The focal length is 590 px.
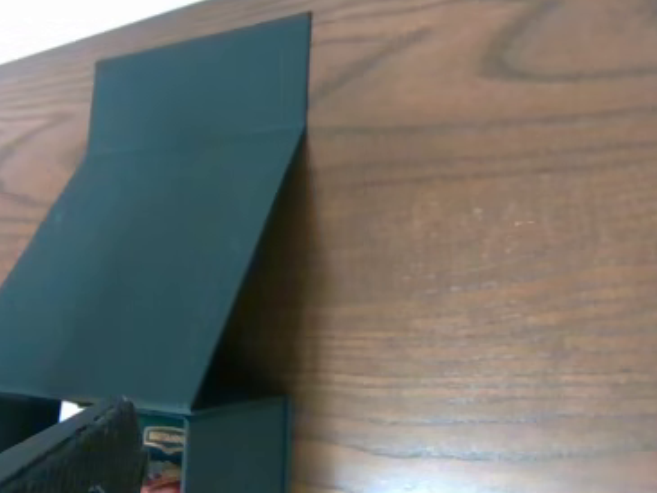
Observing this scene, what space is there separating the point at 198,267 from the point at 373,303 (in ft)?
0.33

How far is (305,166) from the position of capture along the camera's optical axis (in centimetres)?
36.9

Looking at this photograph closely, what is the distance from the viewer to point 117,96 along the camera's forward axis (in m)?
0.47

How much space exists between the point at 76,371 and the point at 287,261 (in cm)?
12.8

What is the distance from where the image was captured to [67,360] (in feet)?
1.15

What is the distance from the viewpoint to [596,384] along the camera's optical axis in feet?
0.87

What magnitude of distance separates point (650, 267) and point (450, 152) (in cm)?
12.1

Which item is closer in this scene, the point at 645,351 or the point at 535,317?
the point at 645,351

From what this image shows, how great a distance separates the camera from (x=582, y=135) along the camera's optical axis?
11.00 inches

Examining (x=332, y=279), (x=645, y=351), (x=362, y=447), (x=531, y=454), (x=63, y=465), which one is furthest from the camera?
(x=332, y=279)

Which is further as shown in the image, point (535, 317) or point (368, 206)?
point (368, 206)

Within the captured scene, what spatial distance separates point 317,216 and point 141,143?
163mm

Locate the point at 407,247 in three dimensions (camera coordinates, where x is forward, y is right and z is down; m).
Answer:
(0.325, 0.045, 0.000)

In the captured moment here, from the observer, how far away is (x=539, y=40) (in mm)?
297

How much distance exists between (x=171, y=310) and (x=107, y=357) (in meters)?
0.04

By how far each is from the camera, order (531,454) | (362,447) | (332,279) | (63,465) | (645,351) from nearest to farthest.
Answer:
(63,465)
(645,351)
(531,454)
(362,447)
(332,279)

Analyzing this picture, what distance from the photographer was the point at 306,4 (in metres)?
0.39

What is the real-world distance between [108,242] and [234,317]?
0.309 ft

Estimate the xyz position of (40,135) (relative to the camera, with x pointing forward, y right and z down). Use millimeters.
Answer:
(514, -233, -92)

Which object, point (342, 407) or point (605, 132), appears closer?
point (605, 132)

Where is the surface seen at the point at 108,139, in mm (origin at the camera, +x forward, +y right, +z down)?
(465, -162, -81)

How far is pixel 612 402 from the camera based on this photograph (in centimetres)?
25.9

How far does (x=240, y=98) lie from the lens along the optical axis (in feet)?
1.32
